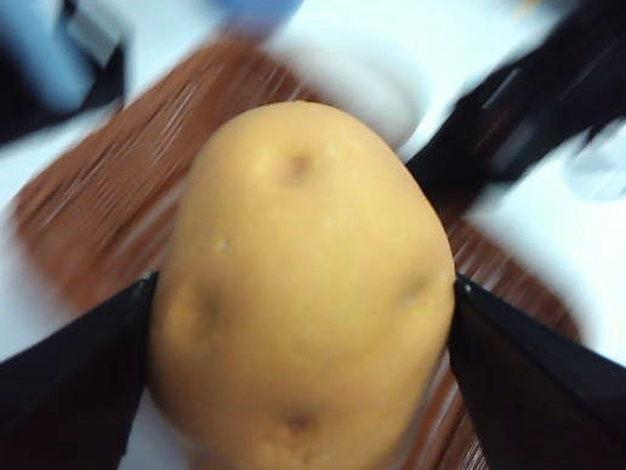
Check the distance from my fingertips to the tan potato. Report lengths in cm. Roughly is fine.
Approximately 4 cm
